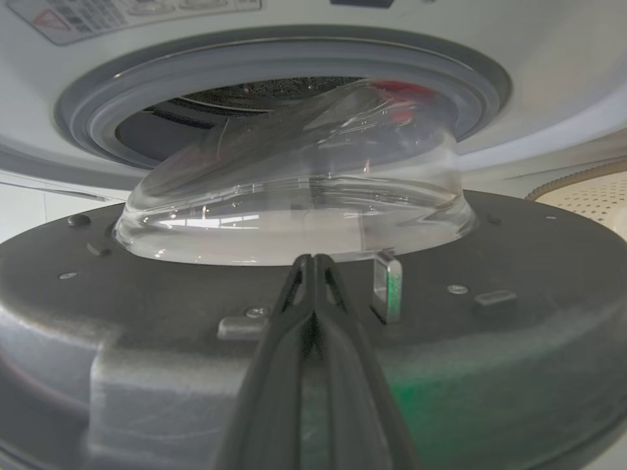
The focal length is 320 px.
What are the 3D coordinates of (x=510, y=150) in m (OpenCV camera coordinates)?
(0.181, -0.078, 0.302)

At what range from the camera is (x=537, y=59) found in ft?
0.520

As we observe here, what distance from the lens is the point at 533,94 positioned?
19.7 cm

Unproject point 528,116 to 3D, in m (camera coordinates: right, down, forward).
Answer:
(0.150, -0.083, 0.231)

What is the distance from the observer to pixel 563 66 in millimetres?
163

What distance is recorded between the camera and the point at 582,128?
0.771 feet

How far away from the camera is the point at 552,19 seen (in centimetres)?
12.8

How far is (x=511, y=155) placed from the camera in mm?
312

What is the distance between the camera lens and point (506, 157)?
1.052 ft

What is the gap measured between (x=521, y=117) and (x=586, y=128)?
0.049 metres

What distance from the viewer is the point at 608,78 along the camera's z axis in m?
0.171

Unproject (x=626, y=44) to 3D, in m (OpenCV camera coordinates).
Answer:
(0.135, -0.083, 0.140)

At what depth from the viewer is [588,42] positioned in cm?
14.2
